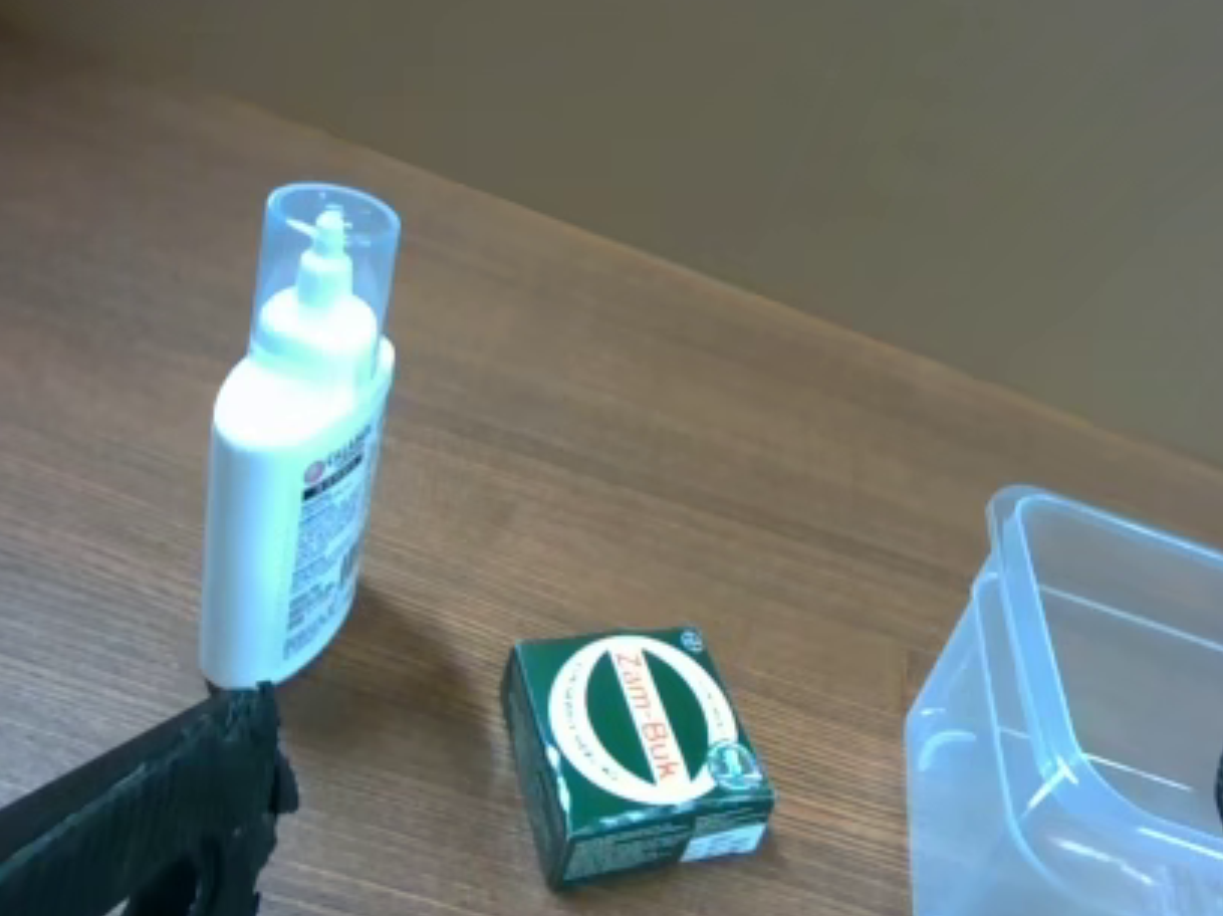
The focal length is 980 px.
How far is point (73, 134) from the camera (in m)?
0.50
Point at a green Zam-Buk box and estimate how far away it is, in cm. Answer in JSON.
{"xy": [646, 784], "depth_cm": 25.9}
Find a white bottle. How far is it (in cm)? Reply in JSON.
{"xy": [305, 393], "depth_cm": 23.0}
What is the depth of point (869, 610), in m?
0.40
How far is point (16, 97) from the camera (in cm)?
51.3
